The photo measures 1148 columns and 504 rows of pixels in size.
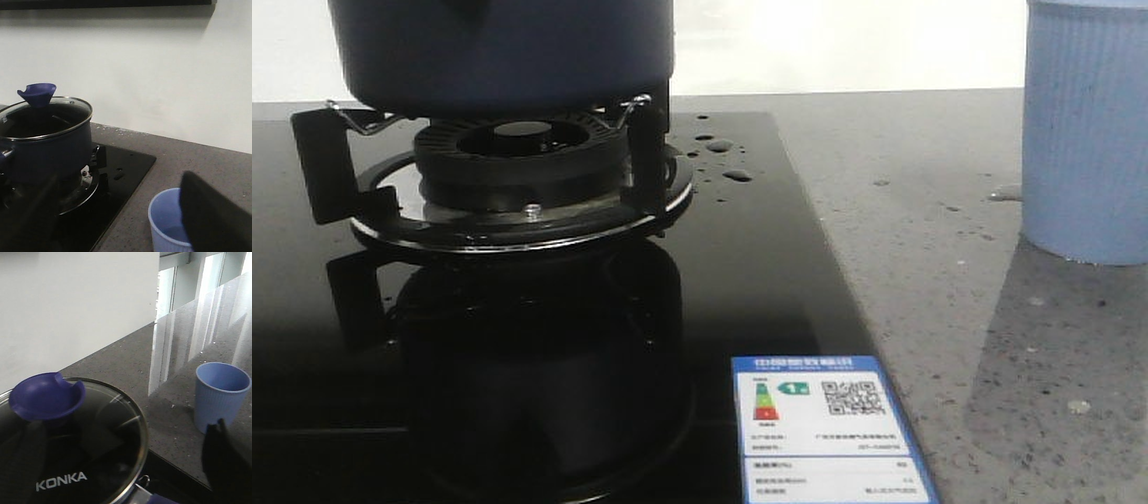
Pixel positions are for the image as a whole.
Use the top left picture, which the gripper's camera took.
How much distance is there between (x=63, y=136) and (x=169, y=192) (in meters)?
0.17

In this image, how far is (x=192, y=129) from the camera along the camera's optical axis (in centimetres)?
60.6

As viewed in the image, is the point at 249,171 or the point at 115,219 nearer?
the point at 115,219

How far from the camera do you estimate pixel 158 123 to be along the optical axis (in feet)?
2.09

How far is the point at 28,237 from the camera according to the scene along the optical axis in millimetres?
80

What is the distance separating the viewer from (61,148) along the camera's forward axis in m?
0.39

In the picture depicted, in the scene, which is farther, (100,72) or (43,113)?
(100,72)

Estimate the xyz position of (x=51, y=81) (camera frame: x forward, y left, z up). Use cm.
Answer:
(73.2, 21.2, 12.7)

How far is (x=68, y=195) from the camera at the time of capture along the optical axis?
1.464ft

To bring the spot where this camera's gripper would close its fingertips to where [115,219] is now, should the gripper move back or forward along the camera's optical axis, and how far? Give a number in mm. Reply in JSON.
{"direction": "forward", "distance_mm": 303}

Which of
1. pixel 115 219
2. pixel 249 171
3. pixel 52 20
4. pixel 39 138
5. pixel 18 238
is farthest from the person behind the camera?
pixel 52 20

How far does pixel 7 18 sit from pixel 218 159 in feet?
2.15

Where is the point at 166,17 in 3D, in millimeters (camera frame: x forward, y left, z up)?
(523, -82, 219)

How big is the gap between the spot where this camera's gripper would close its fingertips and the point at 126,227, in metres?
0.32

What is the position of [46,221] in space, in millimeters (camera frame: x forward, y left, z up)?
(96, 29, -35)

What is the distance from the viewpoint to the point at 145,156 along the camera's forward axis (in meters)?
0.56

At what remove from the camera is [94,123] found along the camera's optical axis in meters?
0.72

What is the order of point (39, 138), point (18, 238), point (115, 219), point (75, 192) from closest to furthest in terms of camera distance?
point (18, 238), point (39, 138), point (115, 219), point (75, 192)

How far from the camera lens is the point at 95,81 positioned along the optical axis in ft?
2.18

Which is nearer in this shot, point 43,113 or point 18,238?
point 18,238

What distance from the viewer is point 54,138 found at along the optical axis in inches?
14.57

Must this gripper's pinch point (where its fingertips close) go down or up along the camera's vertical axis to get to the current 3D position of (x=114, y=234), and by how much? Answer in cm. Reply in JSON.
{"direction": "down", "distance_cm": 13.4}

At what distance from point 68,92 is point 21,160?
0.37 metres

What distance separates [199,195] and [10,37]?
0.78 meters

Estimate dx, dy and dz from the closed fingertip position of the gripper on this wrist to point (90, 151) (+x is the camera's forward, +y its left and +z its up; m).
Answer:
(0.330, 0.062, -0.015)

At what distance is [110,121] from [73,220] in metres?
0.62

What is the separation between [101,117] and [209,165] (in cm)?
31.2
